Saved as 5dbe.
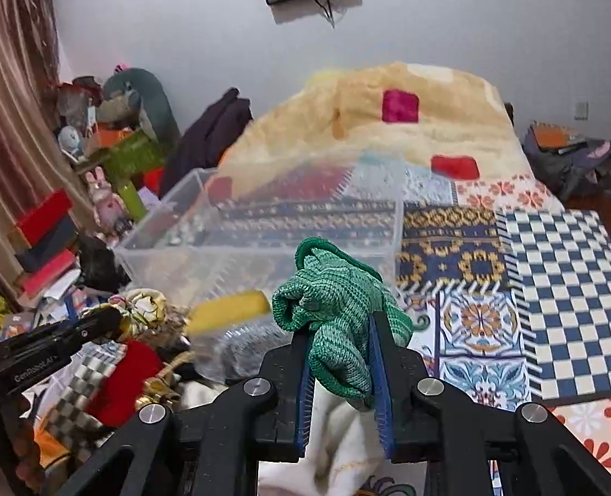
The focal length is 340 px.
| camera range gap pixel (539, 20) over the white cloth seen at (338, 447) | 0.84 m |
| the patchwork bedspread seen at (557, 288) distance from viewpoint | 0.23 m |
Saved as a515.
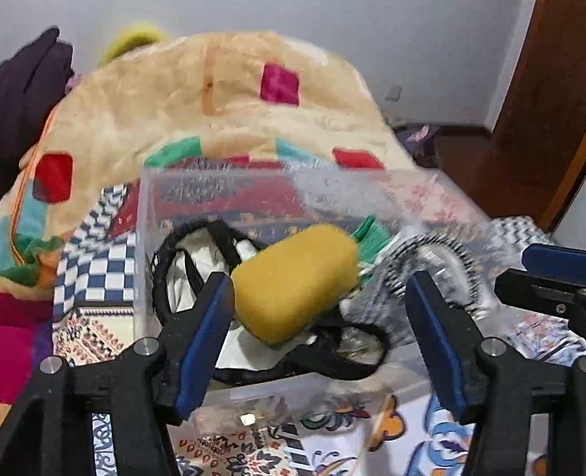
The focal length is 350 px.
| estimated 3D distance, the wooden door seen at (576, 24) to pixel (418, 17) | 0.98 m |
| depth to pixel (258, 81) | 0.64 m |
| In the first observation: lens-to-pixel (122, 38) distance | 1.53 m |
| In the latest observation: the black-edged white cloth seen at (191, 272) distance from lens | 0.19 m |
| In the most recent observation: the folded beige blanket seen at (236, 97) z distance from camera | 0.62 m |
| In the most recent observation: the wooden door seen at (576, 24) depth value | 1.17 m |
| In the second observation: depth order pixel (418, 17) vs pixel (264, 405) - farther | pixel (418, 17) |
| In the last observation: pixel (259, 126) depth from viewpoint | 0.56 m |
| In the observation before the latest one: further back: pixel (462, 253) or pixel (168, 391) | pixel (462, 253) |
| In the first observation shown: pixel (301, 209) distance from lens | 0.41 m |
